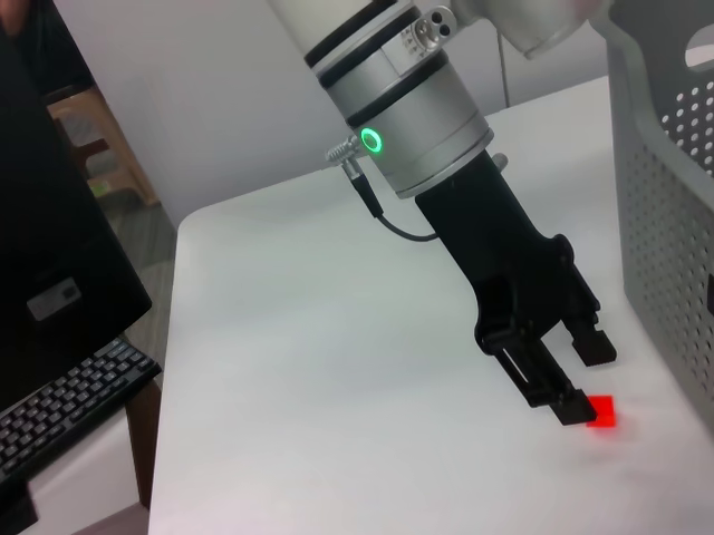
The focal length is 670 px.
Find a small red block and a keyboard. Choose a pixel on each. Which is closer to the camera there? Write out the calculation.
Small red block: pixel (602, 412), depth: about 37.5 cm
Keyboard: pixel (68, 412), depth: about 77.9 cm
Compare the depths: 37.5 < 77.9
Answer: small red block
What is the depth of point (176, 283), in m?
0.60
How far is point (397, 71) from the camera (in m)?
0.29
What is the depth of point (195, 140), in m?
0.70
